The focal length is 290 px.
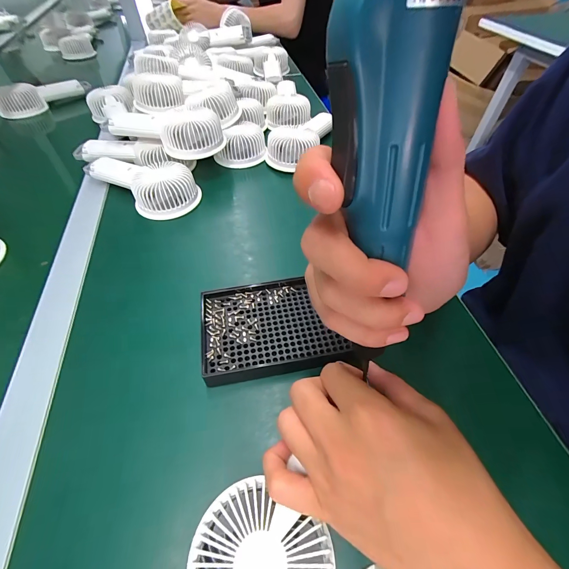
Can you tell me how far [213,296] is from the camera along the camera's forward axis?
0.296 m

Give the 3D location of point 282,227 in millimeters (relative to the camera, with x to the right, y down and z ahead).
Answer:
(-2, -74, 377)

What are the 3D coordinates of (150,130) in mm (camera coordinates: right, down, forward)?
(-191, -220, 417)

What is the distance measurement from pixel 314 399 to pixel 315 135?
411 mm

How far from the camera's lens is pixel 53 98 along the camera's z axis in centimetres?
61.3

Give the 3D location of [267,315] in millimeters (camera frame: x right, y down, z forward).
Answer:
(-16, 31, 286)

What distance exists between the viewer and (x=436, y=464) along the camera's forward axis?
0.475ft

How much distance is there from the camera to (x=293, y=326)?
278mm

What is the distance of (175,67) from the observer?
1.791 feet

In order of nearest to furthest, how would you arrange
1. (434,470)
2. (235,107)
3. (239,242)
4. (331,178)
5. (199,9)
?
1. (331,178)
2. (434,470)
3. (239,242)
4. (235,107)
5. (199,9)

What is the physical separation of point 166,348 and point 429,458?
255 millimetres

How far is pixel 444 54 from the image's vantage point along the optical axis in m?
0.097

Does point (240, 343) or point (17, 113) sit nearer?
point (240, 343)

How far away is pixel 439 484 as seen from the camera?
5.49 inches

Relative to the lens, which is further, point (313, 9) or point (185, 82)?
point (313, 9)

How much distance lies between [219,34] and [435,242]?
82.8cm

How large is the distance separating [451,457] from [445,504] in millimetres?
24

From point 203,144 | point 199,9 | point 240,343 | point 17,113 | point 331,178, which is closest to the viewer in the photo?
point 331,178

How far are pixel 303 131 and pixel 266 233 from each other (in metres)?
0.201

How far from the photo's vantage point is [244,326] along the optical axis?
27.8 cm

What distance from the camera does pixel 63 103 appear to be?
2.066ft

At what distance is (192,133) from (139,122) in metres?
0.095

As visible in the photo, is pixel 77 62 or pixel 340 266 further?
pixel 77 62
